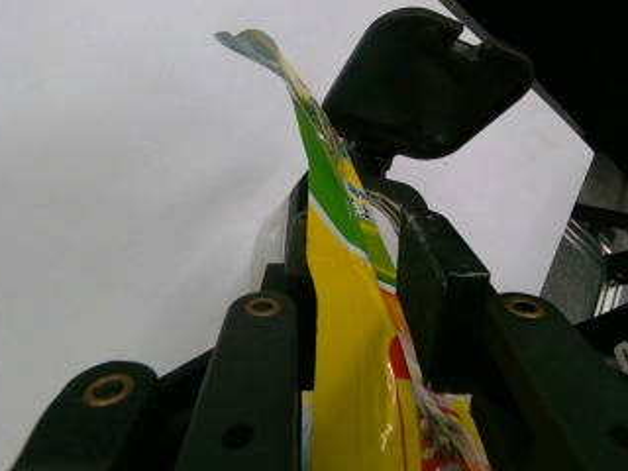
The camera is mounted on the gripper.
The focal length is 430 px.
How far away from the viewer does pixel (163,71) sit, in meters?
~0.278 meters
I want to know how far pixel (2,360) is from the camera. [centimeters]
~20.9 centimeters
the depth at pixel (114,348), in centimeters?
~22.8 centimeters
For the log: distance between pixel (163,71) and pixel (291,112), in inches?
~3.5 inches
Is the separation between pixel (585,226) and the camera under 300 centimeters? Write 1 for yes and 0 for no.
1
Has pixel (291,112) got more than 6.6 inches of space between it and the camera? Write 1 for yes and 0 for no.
1
